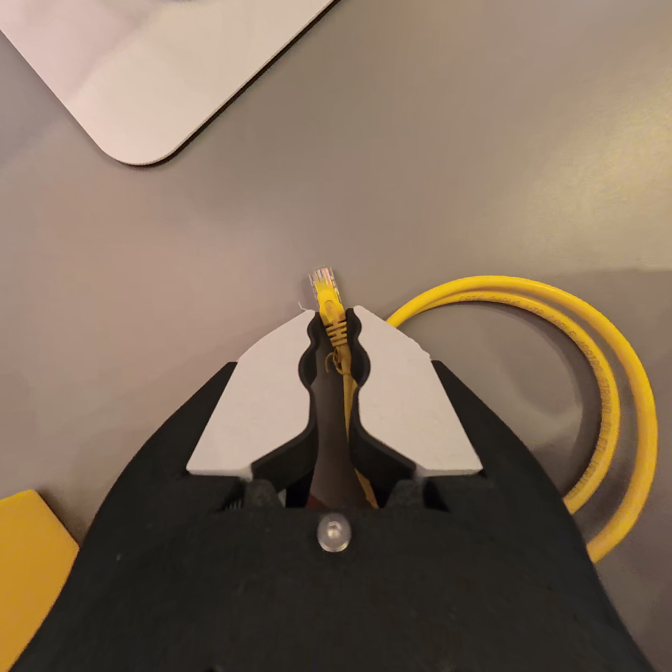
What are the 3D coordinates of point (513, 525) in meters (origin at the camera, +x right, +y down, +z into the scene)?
(0.034, 0.036, 0.053)

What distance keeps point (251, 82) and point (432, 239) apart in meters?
0.125

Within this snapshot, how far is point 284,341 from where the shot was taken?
0.104 meters

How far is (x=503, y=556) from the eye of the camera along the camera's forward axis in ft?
0.151

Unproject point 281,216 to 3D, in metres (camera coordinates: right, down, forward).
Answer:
(-0.029, -0.062, 0.147)

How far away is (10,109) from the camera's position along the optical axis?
0.513 ft

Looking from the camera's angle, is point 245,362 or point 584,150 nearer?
point 245,362

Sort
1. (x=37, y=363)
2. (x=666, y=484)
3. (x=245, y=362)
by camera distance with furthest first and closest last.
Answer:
(x=37, y=363) → (x=666, y=484) → (x=245, y=362)

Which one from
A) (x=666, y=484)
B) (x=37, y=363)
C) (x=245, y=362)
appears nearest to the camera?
(x=245, y=362)

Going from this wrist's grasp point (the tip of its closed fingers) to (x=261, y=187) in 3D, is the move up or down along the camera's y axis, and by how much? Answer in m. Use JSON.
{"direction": "up", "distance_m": 0.067}

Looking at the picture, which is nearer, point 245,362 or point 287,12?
point 245,362

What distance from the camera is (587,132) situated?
0.446 ft

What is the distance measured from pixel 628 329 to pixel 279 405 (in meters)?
0.167

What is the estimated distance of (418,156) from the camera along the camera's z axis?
14.2 cm

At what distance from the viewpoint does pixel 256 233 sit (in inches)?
5.82

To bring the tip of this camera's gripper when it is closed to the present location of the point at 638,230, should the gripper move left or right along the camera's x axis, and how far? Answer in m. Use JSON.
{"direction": "right", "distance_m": 0.144}

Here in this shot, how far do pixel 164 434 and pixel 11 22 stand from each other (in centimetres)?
24.9

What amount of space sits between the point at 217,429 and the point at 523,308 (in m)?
0.144

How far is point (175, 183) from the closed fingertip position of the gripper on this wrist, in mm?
112

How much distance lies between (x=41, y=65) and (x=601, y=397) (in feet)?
1.096

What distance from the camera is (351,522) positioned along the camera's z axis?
0.050m

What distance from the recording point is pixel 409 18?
14.2cm

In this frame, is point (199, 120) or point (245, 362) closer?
point (245, 362)

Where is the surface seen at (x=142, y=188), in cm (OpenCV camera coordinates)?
(-10.4, -7.9, 15.2)

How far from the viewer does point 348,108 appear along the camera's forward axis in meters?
0.144

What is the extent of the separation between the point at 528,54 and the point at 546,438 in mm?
188

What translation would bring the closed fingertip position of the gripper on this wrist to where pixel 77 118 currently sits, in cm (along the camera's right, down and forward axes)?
(-13.8, -10.6, 0.7)
